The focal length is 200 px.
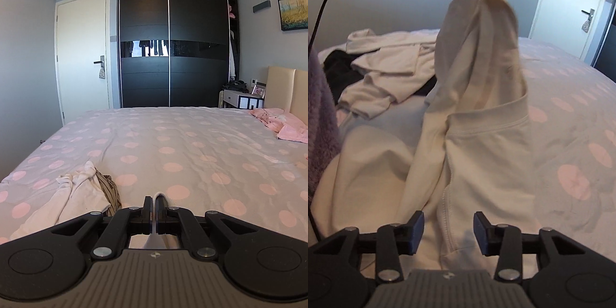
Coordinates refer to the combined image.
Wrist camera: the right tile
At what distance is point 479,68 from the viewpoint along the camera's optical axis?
0.733 ft

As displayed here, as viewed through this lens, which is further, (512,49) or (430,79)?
(430,79)

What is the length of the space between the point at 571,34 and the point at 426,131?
2704 mm

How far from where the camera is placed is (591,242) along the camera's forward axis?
22.3 centimetres

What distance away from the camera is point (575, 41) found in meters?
1.963

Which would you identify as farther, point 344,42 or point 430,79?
point 344,42

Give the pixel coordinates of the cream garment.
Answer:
[480, 136]

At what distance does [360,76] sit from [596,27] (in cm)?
260.4

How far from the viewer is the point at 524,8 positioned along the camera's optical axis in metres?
2.015

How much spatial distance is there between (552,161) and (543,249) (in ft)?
0.904

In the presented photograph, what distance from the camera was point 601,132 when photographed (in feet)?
1.494

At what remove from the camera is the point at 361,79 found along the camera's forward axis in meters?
0.356

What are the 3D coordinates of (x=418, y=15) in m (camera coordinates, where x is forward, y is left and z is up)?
(1.427, 0.353, 1.201)

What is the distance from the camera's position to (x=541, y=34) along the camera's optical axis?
7.560 feet

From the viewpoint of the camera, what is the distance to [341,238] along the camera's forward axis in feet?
0.239

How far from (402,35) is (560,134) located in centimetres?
46.1

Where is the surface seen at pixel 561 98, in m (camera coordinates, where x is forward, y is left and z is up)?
(0.527, -0.288, 0.161)

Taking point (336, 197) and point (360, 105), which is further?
point (360, 105)
